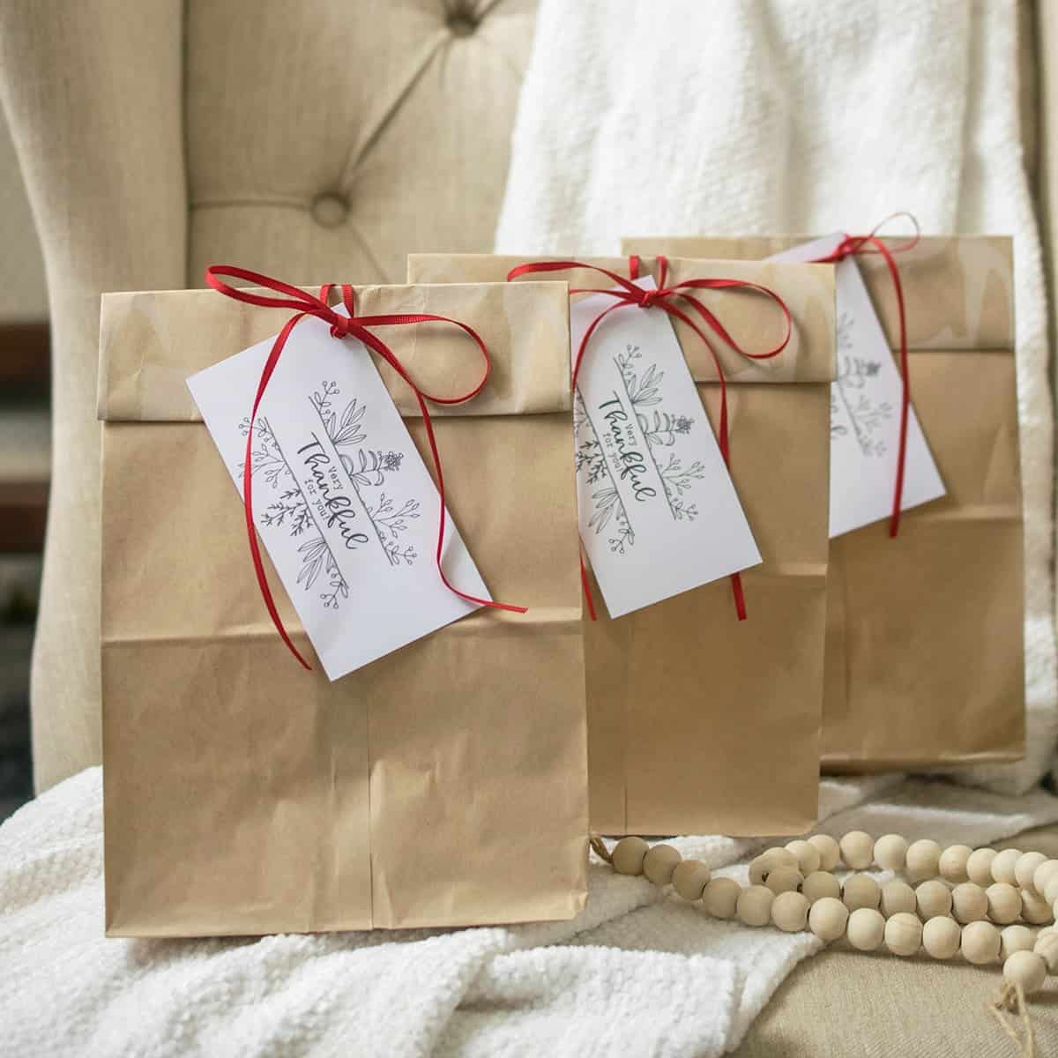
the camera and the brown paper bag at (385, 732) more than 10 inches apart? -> Yes.
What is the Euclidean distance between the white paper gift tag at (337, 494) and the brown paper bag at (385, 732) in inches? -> 3.0
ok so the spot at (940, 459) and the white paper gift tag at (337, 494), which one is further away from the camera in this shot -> spot at (940, 459)
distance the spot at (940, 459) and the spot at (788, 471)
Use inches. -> 3.5
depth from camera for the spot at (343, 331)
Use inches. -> 20.3
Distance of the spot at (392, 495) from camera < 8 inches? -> No.
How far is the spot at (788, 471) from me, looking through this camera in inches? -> 22.4
